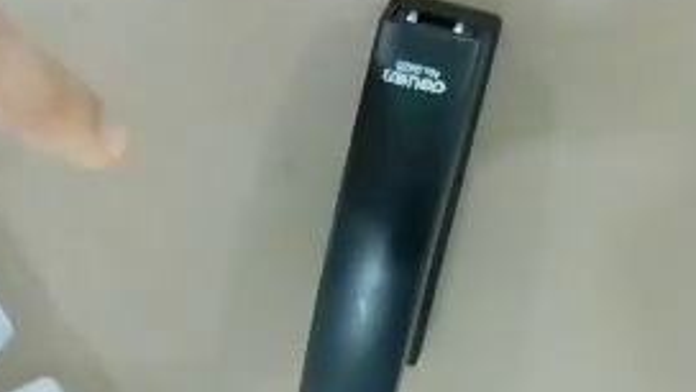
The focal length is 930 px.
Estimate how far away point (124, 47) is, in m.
0.28
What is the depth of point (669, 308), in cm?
29.0
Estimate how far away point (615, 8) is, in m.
0.25
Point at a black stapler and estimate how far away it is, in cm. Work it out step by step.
Pixel: (436, 47)
Opposite edges: (339, 194), (450, 221)
Apparent span = √((450 - 339)² + (221 - 194)²) = 114 px
True span ≈ 3.1 cm
Depth = focal length × true span / apparent span = 930 × 3.1 / 114 = 25.3 cm
